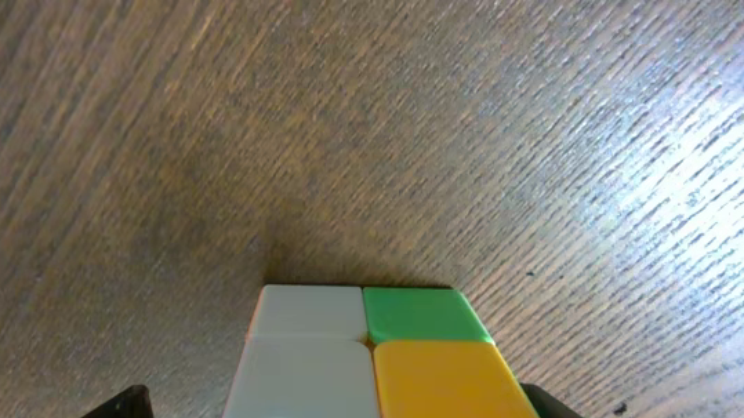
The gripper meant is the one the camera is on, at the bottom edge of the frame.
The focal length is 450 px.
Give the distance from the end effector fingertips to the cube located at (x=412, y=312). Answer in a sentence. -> The distance from the fingertips to the cube located at (x=412, y=312) is 2.9 centimetres.
